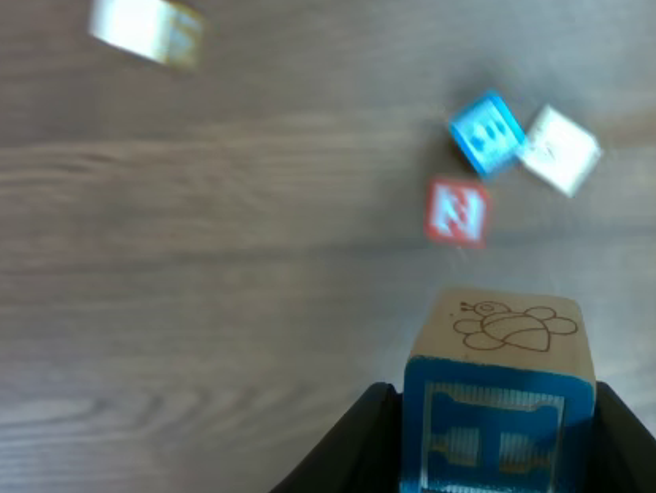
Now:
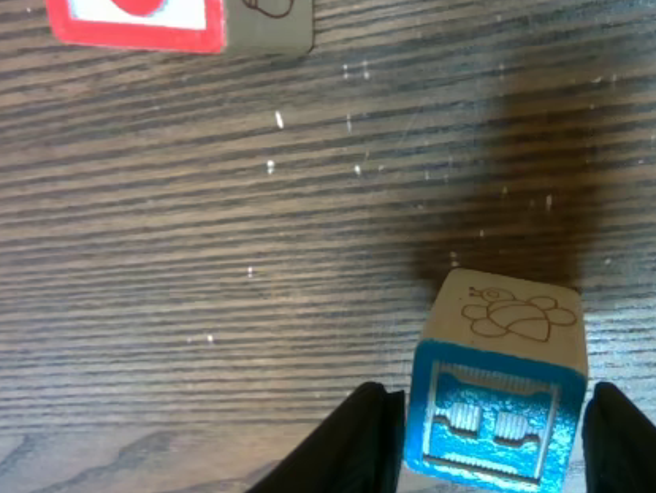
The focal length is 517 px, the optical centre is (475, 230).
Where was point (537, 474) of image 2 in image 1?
moved
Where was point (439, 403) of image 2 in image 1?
moved
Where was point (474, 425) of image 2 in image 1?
moved
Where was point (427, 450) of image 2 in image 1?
moved
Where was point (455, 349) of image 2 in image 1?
moved
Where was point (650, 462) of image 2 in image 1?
on the gripper
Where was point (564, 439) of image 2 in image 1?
moved
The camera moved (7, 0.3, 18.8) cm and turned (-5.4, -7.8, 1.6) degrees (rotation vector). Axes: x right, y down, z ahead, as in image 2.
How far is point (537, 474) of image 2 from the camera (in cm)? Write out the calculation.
Match in image 1: it moved, so can't triangulate
Depth ≈ 8.6 cm
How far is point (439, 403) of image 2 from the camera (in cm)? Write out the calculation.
Match in image 1: it moved, so can't triangulate
Depth ≈ 8.6 cm
